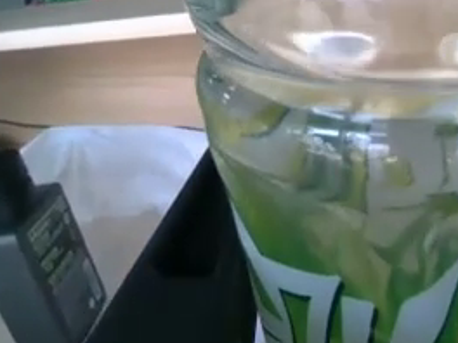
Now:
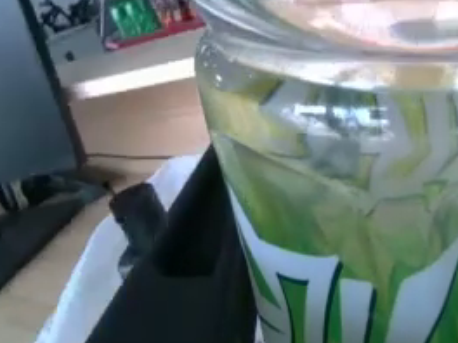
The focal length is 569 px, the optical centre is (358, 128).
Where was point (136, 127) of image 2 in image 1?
[24, 92]
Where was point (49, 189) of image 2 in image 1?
out of view
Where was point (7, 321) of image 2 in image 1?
out of view
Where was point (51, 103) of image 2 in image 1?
out of view
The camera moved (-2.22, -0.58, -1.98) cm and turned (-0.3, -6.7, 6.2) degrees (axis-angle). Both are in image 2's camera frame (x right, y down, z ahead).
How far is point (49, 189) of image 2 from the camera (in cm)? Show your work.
Same point in image 1: out of view, so can't triangulate
Depth by eye: about 80.0 cm
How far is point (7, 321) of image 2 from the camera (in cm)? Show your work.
Same point in image 1: out of view, so can't triangulate
Depth by eye: about 55.5 cm
